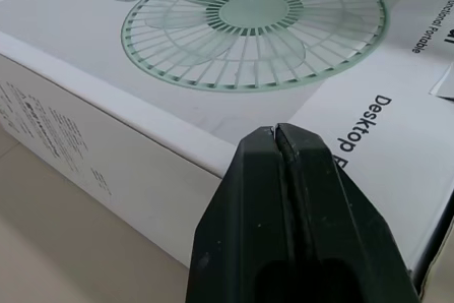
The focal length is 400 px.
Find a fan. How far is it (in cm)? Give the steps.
Pixel: (260, 24)
Opposite edges: (122, 38), (385, 15)
Size in pixels = √((385 - 122)² + (38 - 15)²) = 264 px
Actual size ≈ 9.9 cm
Depth = focal length · actual size / size in pixels = 400 · 9.9 / 264 = 15.0 cm
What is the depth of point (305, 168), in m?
0.074
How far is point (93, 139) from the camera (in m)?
0.148
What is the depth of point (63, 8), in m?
0.175
